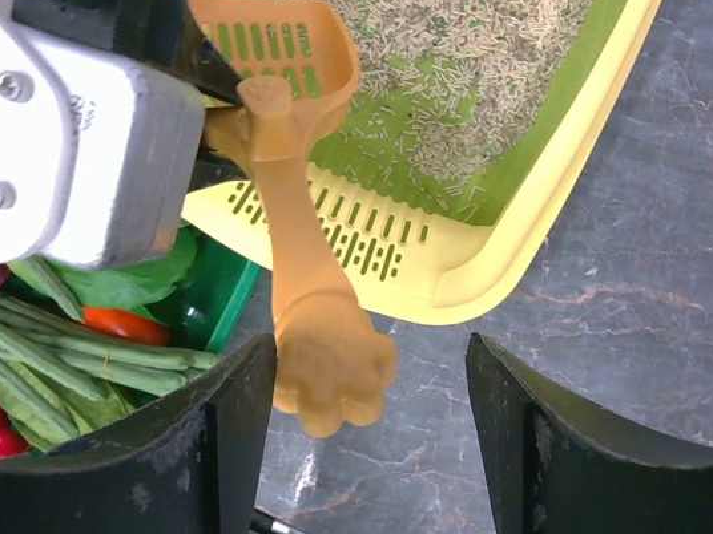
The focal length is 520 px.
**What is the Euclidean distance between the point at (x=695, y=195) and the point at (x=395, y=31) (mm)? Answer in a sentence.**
The point at (x=695, y=195) and the point at (x=395, y=31) are 282 mm apart.

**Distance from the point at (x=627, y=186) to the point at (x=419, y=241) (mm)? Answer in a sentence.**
The direct distance between the point at (x=419, y=241) and the point at (x=627, y=186) works out to 206 mm.

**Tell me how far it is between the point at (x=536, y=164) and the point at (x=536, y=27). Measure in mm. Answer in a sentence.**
The straight-line distance between the point at (x=536, y=164) and the point at (x=536, y=27) is 164 mm.

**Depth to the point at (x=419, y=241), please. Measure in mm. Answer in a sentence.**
The range from the camera to the point at (x=419, y=241) is 346 mm.

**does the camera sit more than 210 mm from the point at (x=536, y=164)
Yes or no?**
Yes

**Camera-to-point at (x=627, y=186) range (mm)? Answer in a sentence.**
Looking through the camera, the point at (x=627, y=186) is about 424 mm away.

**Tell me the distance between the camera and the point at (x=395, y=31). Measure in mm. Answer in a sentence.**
The point at (x=395, y=31) has a depth from the camera of 412 mm.

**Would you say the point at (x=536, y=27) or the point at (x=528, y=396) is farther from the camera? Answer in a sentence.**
In terms of distance to the camera, between the point at (x=536, y=27) and the point at (x=528, y=396) the larger belongs to the point at (x=536, y=27).

